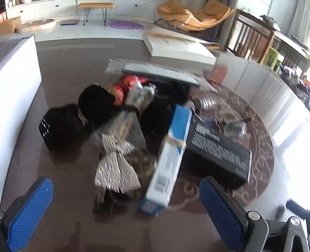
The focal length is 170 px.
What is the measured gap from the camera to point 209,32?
7.905 ft

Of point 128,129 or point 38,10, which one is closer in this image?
point 128,129

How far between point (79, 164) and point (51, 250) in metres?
0.110

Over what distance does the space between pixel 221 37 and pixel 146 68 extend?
2630mm

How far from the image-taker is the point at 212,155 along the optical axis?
0.208 m

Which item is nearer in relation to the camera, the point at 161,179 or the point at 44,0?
the point at 161,179

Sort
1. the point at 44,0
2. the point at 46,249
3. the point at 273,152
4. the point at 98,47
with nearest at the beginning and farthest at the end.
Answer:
the point at 46,249
the point at 273,152
the point at 98,47
the point at 44,0

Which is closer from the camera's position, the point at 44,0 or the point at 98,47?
the point at 98,47

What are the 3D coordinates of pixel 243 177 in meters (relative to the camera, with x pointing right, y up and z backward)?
(0.116, -0.063, -0.197)

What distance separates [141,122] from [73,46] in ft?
1.121

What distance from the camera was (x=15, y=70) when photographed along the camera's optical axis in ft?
0.550

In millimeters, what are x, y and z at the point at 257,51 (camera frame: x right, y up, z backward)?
(1427, 978, -1919)

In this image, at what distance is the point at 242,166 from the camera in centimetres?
20.7

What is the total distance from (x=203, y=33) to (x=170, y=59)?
248.2cm

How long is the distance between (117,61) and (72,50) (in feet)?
0.478

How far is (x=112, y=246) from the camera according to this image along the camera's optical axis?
0.143m

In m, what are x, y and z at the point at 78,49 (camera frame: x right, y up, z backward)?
(-0.194, 0.204, -0.398)

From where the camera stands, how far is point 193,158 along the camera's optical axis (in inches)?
8.46

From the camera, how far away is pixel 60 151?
199 millimetres

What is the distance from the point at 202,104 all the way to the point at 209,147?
0.366 feet

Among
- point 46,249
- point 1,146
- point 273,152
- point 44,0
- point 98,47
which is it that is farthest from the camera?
point 44,0

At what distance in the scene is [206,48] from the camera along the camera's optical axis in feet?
1.709

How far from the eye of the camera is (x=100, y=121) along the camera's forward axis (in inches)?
8.97
